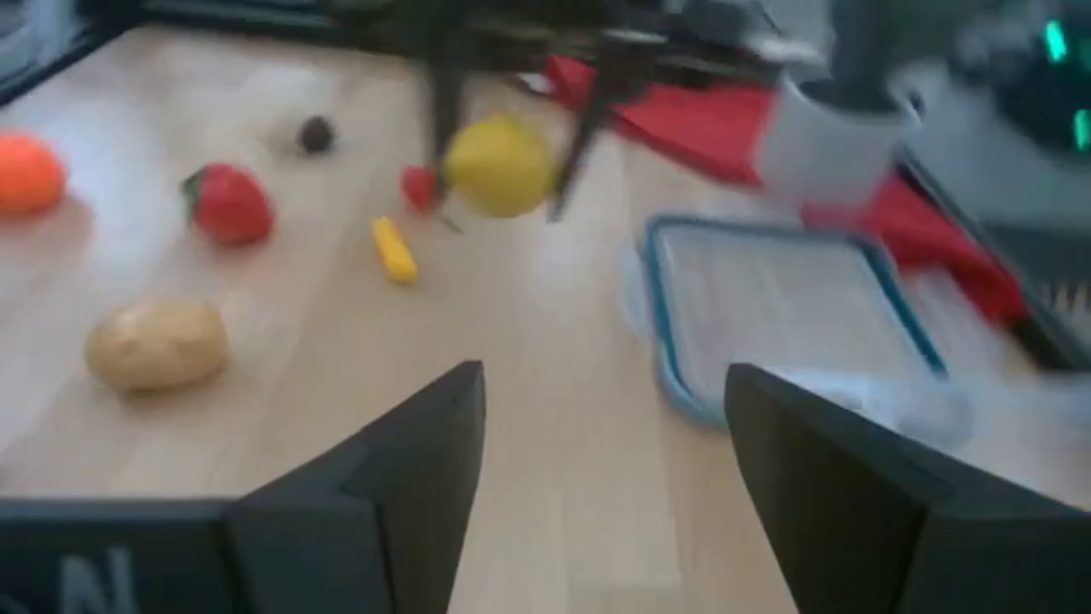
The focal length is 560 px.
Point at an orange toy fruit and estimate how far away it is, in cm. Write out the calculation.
Pixel: (31, 169)
Opposite edges: (33, 137), (33, 210)
Span in pixels = 210 - 137 = 73 px
Actual span ≈ 4.4 cm
Distance from the camera = focal length · actual span / span in pixels = 560 · 4.4 / 73 = 33.8 cm
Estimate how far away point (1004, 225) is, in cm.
200.9
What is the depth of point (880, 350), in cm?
32.6
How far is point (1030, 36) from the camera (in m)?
2.628
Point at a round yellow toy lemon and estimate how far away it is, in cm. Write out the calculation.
Pixel: (498, 162)
Opposite edges: (460, 129), (542, 200)
Span in pixels = √((542 - 460)² + (200 - 129)²) = 108 px
Actual span ≈ 4.5 cm
Distance from the camera = focal length · actual span / span in pixels = 560 · 4.5 / 108 = 23.3 cm
